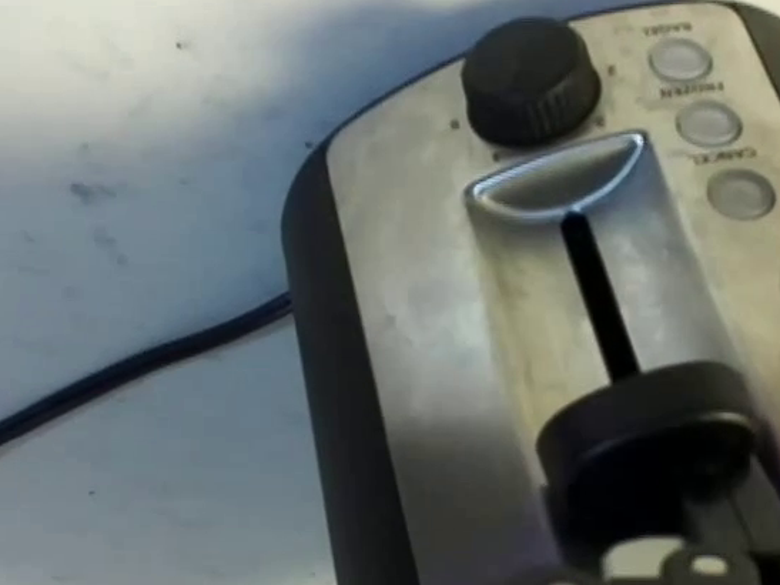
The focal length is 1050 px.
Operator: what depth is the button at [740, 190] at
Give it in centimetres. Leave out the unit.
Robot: 19.9
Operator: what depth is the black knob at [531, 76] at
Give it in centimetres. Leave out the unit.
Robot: 20.2
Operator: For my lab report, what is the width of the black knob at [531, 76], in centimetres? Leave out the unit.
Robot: 2.6
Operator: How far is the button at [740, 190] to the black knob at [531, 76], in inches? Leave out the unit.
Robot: 1.8
